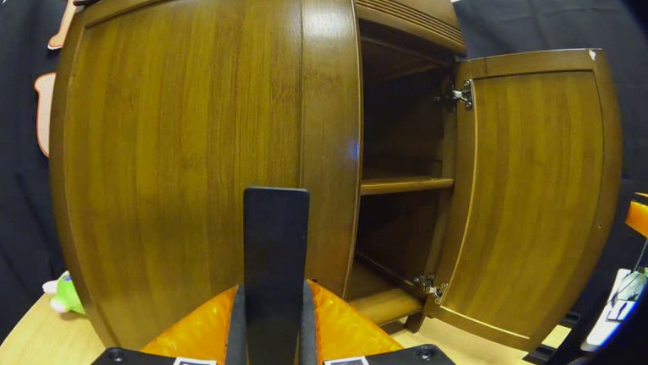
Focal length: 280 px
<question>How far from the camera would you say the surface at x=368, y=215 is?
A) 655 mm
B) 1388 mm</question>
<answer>A) 655 mm</answer>
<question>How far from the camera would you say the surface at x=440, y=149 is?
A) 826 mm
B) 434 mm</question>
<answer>B) 434 mm</answer>
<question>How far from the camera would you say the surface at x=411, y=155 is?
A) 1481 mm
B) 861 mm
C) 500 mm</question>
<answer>C) 500 mm</answer>
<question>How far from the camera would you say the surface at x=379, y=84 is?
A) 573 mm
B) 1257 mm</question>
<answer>A) 573 mm</answer>
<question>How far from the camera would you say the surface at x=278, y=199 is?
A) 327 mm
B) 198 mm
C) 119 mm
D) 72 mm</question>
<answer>C) 119 mm</answer>
